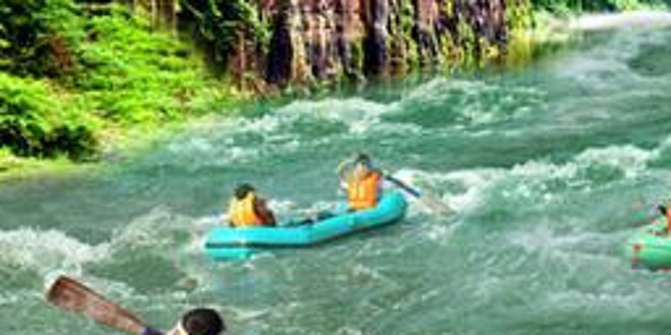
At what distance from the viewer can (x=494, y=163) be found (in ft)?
61.7

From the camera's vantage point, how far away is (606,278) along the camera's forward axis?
41.5ft

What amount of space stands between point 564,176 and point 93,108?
7.28 metres

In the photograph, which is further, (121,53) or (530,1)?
(530,1)

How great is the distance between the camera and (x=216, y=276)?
42.6 ft

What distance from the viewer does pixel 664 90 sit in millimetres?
27546

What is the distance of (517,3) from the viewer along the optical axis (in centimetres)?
3580

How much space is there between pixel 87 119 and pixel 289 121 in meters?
4.31

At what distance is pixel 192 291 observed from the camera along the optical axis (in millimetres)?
12376

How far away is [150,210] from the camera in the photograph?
50.8 feet

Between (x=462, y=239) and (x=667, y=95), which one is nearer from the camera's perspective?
(x=462, y=239)

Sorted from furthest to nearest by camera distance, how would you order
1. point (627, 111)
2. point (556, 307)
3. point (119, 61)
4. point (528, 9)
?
point (528, 9), point (627, 111), point (119, 61), point (556, 307)

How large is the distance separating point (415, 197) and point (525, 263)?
319cm

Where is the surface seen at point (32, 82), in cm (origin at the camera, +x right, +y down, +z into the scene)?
(-438, -123, 1854)

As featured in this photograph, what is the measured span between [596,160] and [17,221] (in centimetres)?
838

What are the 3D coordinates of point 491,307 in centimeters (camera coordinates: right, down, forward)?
(142, 128, 1184)

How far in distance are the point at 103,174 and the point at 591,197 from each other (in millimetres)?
6429

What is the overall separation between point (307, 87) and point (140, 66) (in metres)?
5.30

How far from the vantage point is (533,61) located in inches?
1289

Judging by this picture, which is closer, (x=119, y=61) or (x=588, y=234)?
(x=588, y=234)

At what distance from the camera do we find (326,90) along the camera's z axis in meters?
25.9

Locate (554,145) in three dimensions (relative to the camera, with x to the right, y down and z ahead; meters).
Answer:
(3.42, -0.35, 20.25)

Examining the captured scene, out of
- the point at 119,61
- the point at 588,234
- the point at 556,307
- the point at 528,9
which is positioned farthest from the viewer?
the point at 528,9
